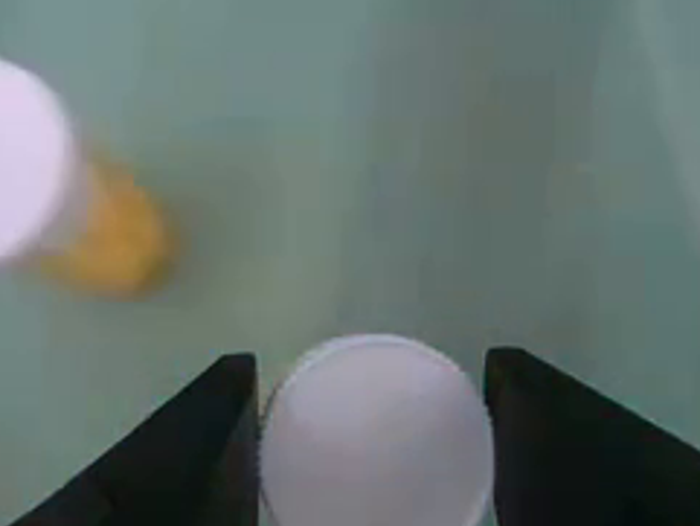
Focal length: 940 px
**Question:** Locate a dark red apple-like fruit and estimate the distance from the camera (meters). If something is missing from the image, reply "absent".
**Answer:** absent

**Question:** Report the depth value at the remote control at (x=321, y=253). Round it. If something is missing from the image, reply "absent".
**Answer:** absent

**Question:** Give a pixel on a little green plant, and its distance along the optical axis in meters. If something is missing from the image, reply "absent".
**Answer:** absent

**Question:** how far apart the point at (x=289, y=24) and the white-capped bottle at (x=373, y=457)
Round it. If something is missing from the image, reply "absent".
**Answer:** 0.10 metres

